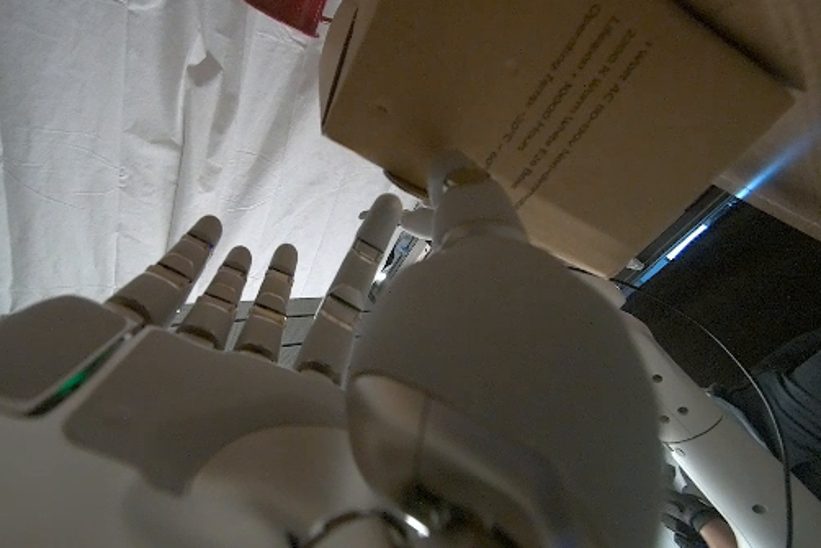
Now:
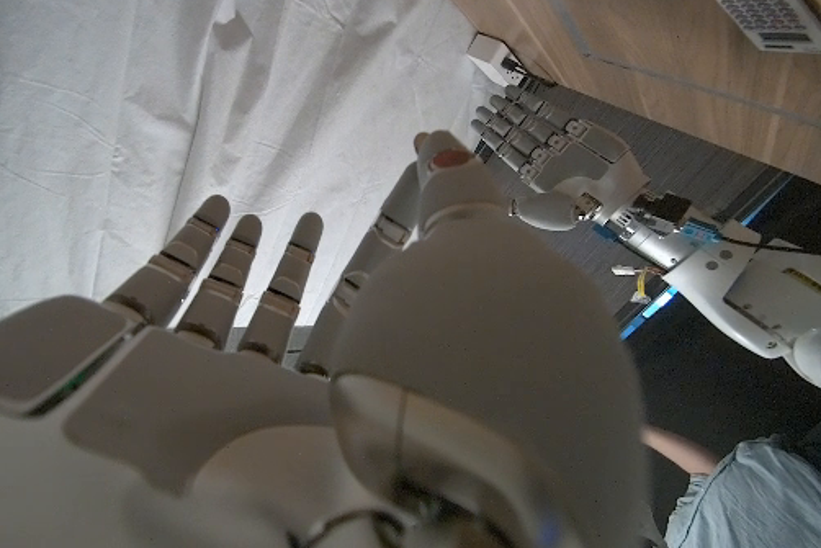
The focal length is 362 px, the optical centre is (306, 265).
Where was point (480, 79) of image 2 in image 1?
hidden
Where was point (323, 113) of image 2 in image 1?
[292, 123]
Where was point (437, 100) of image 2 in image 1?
hidden
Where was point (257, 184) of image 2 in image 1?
[242, 184]
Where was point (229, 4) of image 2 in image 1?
[199, 49]
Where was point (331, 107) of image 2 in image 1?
[299, 117]
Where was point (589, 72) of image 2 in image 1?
hidden
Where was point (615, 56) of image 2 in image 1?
hidden
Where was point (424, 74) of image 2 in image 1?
hidden
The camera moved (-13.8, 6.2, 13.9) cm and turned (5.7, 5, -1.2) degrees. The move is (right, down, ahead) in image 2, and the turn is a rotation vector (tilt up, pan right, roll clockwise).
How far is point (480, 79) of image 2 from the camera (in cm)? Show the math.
In image 1: hidden, so can't triangulate
Depth by eye ≈ 91.2 cm
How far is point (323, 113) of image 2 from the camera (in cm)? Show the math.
In image 1: (292, 123)
Lens distortion: small, but non-square pixels can throw off triangulation
Depth by eye ≈ 75.0 cm
